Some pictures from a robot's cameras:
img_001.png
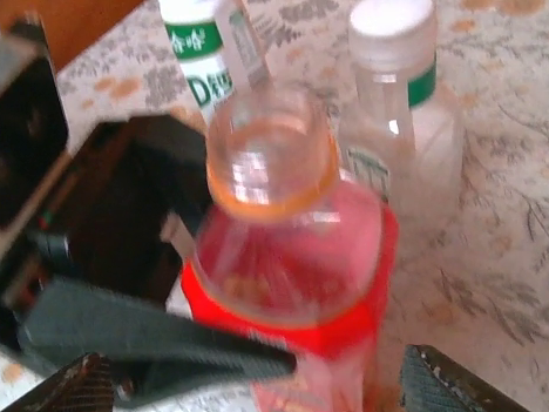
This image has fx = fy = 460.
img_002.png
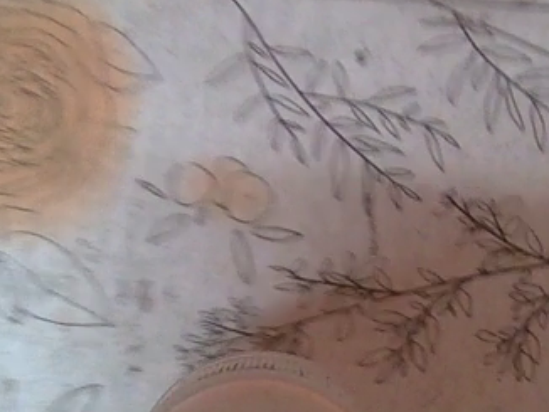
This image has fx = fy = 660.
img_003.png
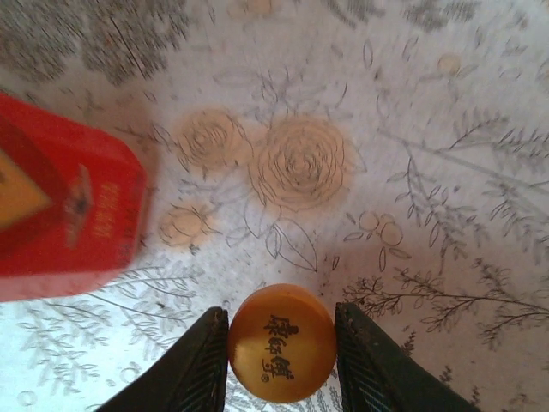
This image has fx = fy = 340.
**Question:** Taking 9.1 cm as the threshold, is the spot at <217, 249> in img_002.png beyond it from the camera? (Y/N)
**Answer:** Y

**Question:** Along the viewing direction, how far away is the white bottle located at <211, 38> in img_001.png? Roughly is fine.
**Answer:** 29 cm

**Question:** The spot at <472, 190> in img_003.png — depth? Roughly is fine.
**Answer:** 14 cm

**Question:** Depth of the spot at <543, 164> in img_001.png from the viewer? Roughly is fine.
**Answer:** 33 cm

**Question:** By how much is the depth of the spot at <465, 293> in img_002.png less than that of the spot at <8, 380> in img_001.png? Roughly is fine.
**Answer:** 22 cm

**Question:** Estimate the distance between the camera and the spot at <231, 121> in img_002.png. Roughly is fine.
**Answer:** 12 cm

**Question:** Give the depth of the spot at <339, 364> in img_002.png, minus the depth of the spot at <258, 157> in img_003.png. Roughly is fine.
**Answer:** -3 cm

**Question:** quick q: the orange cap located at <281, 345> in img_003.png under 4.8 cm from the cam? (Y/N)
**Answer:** N

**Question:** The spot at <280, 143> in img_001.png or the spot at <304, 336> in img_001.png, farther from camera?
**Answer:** the spot at <304, 336> in img_001.png

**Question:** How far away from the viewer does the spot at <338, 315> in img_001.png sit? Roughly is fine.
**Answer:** 12 cm

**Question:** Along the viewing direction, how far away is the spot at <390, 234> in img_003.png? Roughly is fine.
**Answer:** 14 cm

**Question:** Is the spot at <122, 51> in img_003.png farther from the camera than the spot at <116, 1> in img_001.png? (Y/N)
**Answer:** N

